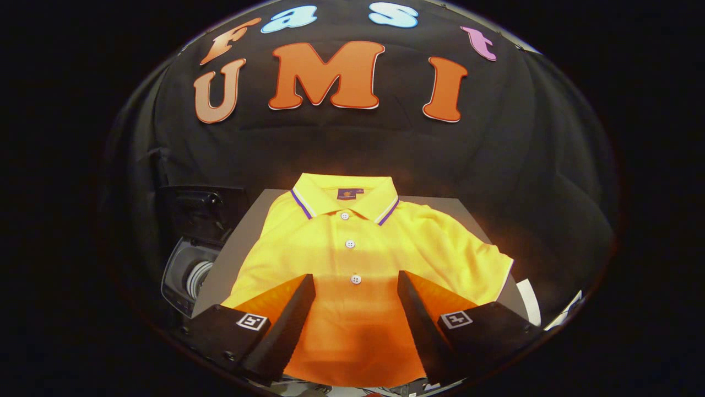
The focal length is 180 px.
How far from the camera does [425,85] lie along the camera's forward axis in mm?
442

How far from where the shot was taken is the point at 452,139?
0.566m

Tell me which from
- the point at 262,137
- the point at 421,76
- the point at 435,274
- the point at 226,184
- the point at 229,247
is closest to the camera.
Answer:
the point at 435,274

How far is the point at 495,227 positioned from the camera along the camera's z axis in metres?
0.799

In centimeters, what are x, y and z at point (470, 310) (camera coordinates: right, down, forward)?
(6.0, 6.6, 6.1)

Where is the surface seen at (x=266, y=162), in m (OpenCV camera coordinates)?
(-0.372, -0.181, 0.644)

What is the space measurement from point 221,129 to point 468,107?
1009 mm

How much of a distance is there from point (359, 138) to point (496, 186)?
26.63 inches

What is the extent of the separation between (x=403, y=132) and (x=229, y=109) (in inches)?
27.83

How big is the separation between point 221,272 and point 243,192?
0.267 metres

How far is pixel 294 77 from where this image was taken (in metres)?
0.428

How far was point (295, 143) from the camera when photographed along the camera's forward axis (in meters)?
0.596

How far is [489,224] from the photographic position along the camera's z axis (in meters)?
0.794

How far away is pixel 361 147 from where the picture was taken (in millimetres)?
610

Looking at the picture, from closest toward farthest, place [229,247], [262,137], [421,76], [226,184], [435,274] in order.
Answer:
[435,274] → [229,247] → [421,76] → [262,137] → [226,184]

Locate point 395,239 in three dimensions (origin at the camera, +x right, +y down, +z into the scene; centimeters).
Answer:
(3.9, 4.5, 17.9)

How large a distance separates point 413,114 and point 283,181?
59.1 centimetres

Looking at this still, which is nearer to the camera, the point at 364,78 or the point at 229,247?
the point at 229,247

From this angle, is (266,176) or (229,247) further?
(266,176)

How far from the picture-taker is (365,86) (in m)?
0.464

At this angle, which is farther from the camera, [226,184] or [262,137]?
[226,184]

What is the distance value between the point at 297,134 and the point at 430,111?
0.486 metres

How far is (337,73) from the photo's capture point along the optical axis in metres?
0.430
